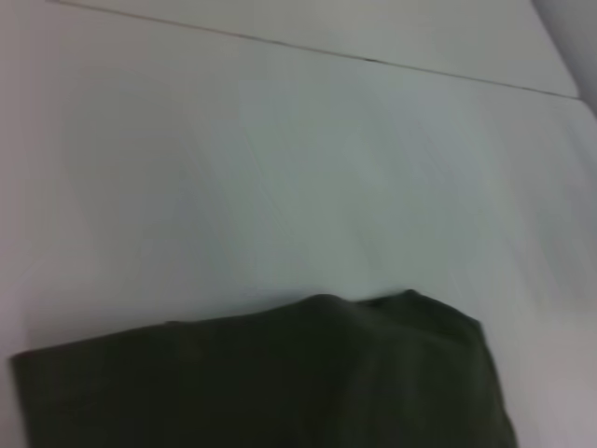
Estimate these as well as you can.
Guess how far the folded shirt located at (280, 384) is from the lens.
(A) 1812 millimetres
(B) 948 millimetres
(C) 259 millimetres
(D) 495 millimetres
C
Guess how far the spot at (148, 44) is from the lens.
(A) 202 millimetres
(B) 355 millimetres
B
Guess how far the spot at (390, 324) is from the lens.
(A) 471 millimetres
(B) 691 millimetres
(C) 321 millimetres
C
